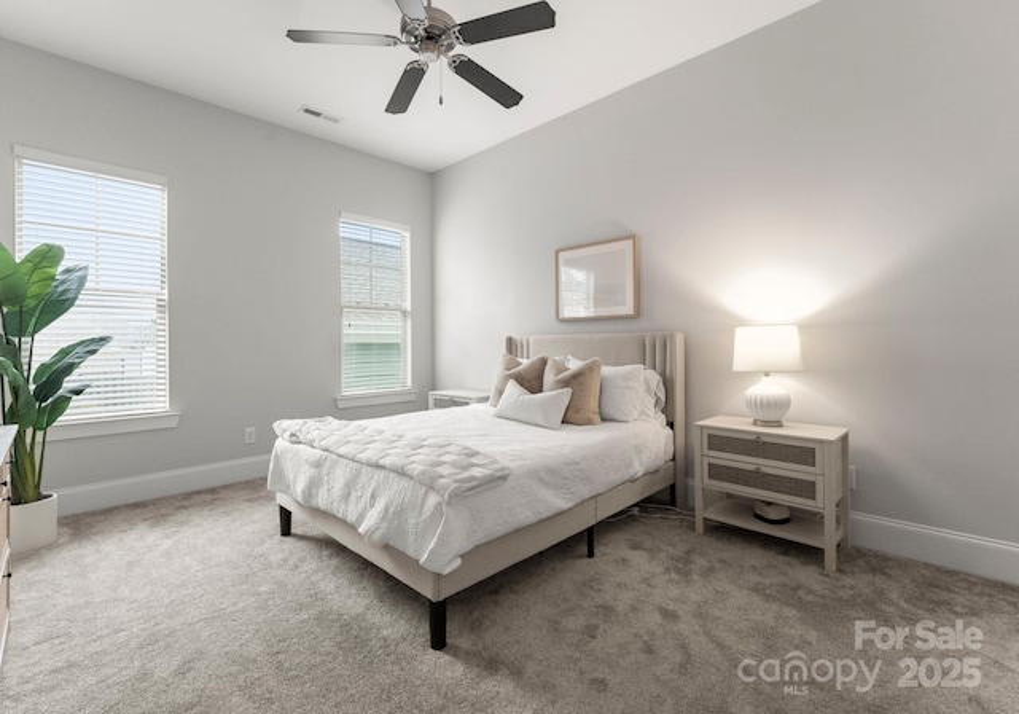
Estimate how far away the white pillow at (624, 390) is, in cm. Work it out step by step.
Edges: (621, 365), (621, 422)
Real span ~ 38.0 cm
Apparent span = 422 - 365 = 57 px
Focal length ~ 460 px
Depth = focal length * real span / apparent span = 460 * 38.0 / 57 = 306.7 cm
